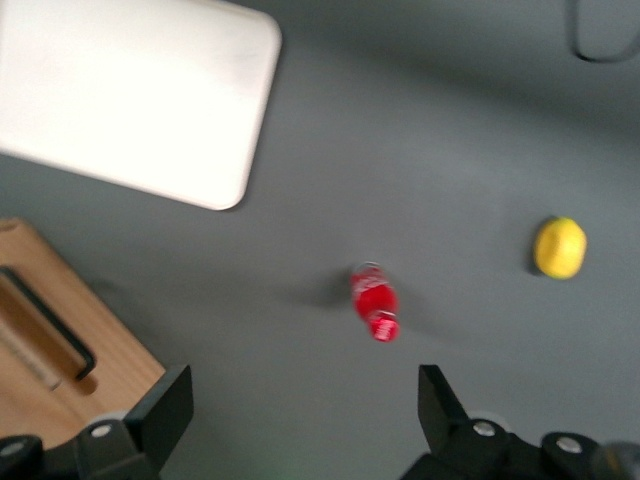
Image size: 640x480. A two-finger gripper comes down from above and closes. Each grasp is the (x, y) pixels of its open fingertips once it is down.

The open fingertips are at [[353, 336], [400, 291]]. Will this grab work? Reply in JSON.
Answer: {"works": true}

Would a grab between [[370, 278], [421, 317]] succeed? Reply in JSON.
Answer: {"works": false, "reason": "slips"}

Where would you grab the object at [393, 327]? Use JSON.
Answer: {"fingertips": [[356, 320], [401, 305]]}

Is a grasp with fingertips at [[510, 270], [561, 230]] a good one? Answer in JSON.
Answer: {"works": false, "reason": "finger_hits_object"}

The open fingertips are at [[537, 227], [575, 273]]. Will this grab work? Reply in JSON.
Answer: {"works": true}

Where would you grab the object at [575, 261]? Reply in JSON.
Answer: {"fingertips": [[530, 266], [582, 226]]}

